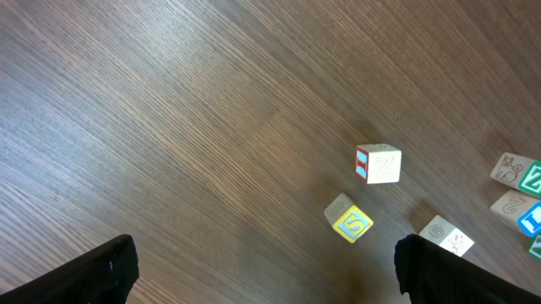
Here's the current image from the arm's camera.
[request] i need the depth for the pale wooden cube near column 440, row 232
[reply] roughly 27.5 cm
[request] Distance between end-effector fingertips and the yellow cube near column 350, row 222?
[reply] roughly 17.8 cm
[request] Camera view: the pale wooden cube near column 440, row 232 left or right of the gripper?
[reply] right
